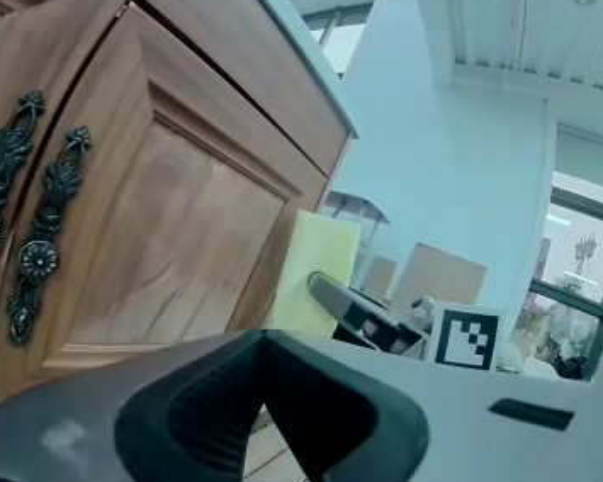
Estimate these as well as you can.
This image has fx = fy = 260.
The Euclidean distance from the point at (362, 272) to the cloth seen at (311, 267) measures 207.3 cm.
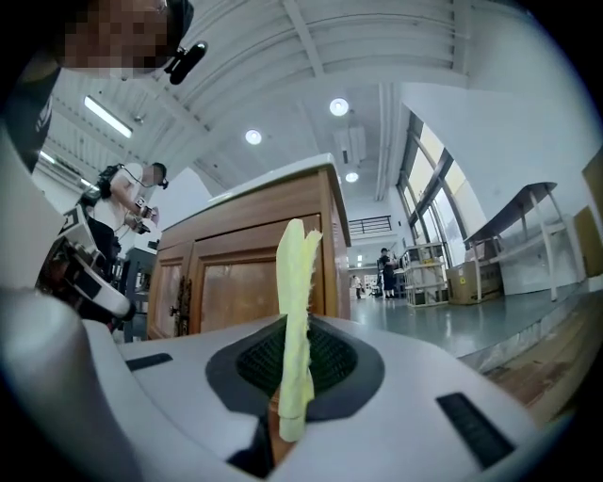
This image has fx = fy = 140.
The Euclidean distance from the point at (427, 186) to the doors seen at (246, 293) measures 459.1 cm.
